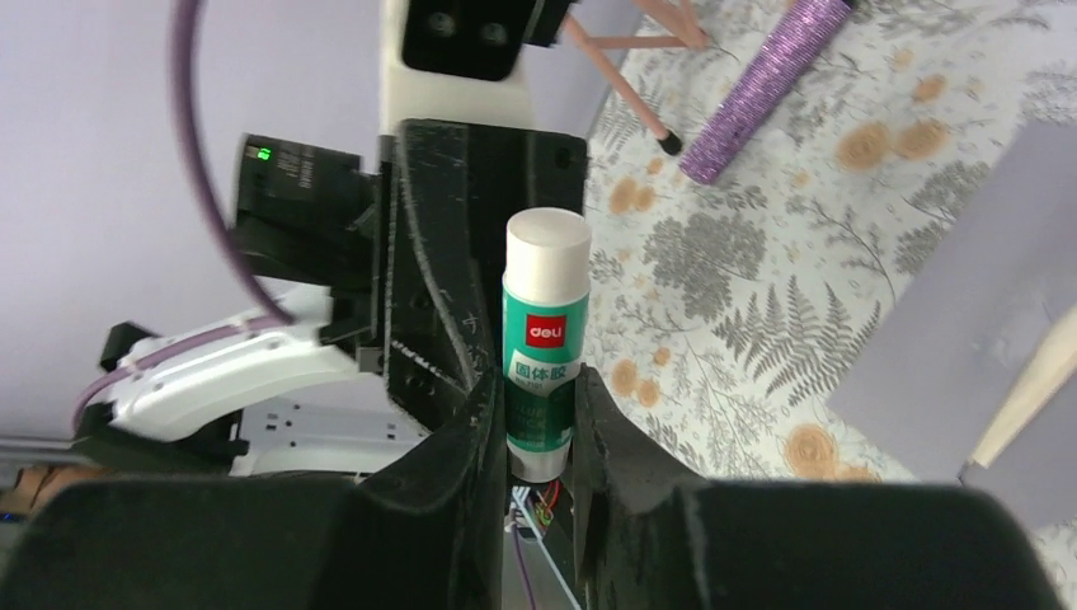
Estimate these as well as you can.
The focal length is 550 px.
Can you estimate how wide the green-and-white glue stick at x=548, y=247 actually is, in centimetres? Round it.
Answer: around 2 centimetres
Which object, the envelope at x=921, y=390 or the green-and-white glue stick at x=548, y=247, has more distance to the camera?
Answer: the envelope
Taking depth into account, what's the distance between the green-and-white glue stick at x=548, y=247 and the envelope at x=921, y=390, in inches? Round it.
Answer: around 14 inches
